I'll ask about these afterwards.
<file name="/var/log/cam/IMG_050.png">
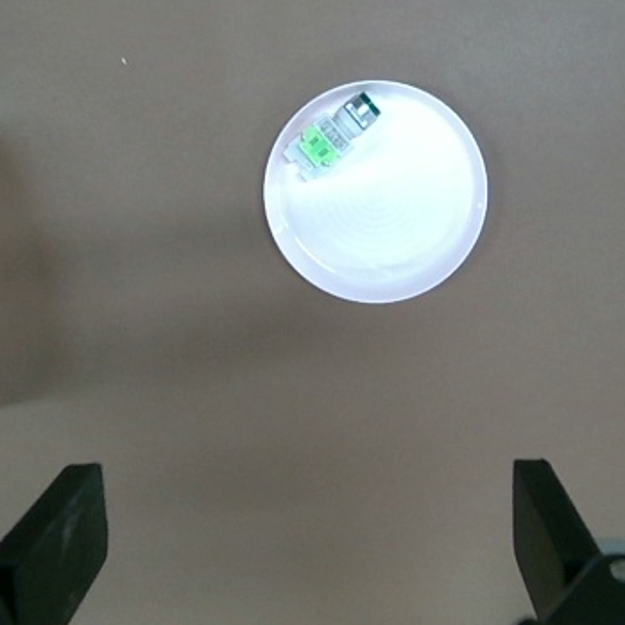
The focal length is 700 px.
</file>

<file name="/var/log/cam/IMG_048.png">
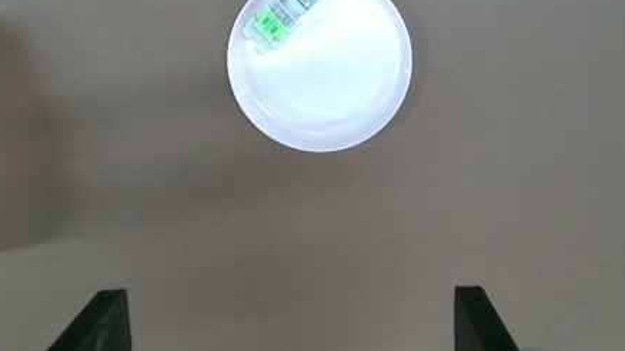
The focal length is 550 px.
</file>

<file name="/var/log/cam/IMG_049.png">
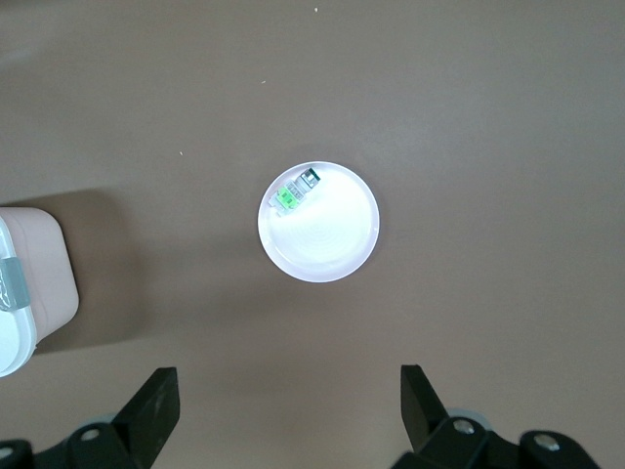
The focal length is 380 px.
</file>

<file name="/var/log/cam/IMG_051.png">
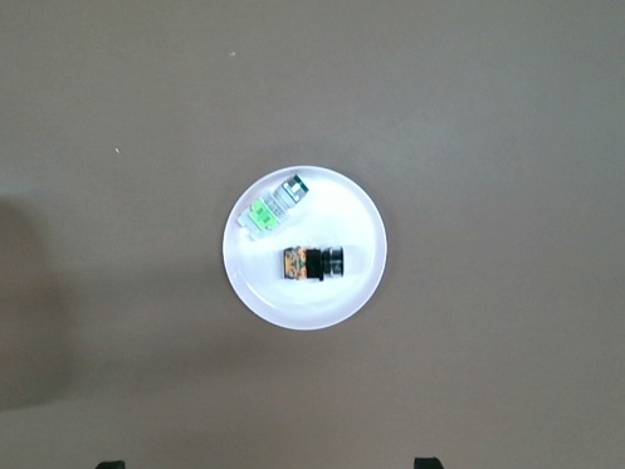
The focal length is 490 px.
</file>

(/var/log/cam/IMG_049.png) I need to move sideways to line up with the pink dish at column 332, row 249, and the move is 0.042 metres right.
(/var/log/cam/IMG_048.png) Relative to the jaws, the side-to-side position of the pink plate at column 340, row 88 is 0.026 metres right.
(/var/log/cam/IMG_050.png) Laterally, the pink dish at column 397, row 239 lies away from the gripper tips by 0.050 metres right.
